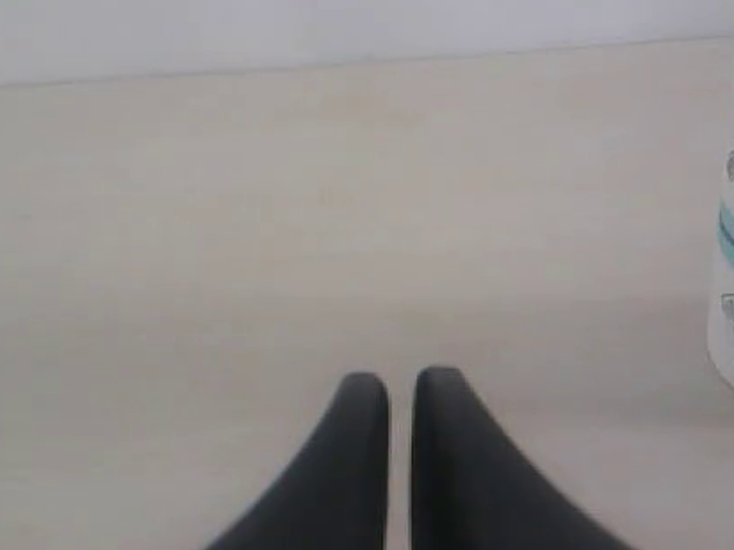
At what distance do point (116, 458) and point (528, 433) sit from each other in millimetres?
166

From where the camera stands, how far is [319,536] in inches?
2.96

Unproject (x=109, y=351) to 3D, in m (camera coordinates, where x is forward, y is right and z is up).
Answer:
(0.419, -0.120, -0.036)

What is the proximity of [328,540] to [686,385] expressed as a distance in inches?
12.44

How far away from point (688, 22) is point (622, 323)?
13.27 inches

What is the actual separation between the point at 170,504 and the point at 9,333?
0.152 meters

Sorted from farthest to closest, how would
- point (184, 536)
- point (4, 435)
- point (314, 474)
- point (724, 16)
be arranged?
point (724, 16)
point (4, 435)
point (184, 536)
point (314, 474)

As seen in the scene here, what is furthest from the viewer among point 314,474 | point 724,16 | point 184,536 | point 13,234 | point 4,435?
point 724,16

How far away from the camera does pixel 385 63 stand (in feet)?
2.179

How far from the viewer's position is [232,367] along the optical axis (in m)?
0.400

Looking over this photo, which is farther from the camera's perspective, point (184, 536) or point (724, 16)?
point (724, 16)

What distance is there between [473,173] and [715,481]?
9.71 inches

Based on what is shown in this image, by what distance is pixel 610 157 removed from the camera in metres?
0.514

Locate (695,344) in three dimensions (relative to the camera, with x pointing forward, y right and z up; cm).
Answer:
(37.8, 14.2, -3.0)

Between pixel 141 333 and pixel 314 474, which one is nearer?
pixel 314 474

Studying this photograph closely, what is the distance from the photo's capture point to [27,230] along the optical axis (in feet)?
1.698

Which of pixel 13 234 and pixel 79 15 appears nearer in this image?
pixel 13 234

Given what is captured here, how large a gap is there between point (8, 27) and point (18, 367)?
0.352 metres

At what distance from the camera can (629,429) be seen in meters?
0.344

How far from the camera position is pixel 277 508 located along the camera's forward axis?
0.268ft

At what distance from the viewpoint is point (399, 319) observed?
1.359 feet

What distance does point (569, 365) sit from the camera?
376 mm

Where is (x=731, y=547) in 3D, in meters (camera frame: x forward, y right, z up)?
(0.298, 0.123, -0.092)
